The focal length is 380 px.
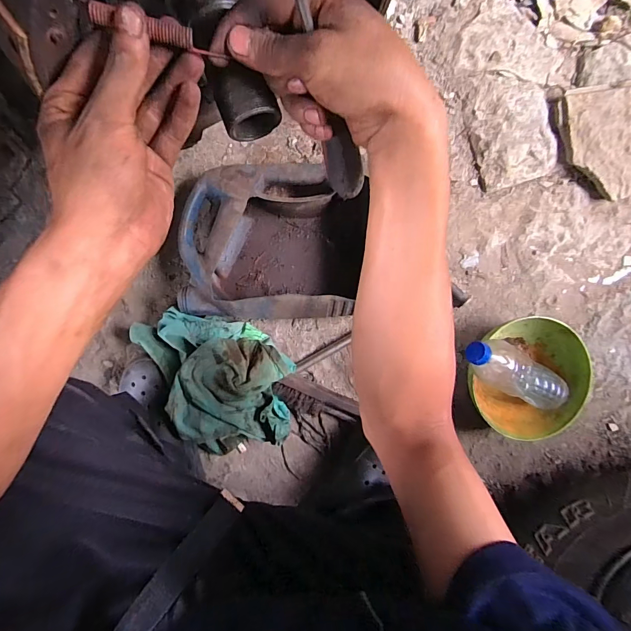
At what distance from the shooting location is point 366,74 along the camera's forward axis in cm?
20.6

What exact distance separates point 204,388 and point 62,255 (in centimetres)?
35.4

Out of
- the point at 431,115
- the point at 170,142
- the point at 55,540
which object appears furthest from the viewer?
the point at 55,540

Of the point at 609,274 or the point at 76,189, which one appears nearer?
the point at 76,189

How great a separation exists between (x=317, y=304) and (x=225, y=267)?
0.180 m

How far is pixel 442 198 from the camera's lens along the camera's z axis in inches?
9.78

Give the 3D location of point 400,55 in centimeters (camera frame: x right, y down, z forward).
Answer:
(4.7, -14.5, 21.0)

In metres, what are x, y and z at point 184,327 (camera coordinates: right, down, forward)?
(-0.200, 0.019, 0.572)

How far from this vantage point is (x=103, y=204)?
0.668 ft

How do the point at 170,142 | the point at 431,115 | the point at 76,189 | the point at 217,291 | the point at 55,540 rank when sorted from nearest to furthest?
1. the point at 76,189
2. the point at 431,115
3. the point at 170,142
4. the point at 55,540
5. the point at 217,291

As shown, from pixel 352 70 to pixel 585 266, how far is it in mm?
639

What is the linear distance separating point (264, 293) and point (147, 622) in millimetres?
441

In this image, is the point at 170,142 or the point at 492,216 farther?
the point at 492,216

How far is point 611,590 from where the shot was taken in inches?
16.89

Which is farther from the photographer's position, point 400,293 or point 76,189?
point 400,293

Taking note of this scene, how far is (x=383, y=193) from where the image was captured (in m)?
0.262

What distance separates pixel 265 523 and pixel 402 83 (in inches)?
17.24

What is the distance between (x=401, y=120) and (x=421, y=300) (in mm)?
121

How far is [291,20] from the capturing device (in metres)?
0.224

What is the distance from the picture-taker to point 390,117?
0.230 meters

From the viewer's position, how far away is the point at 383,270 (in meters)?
0.279

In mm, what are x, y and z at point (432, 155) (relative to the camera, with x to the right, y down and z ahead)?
(72, -99, 231)

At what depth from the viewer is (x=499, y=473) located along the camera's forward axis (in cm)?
63.9
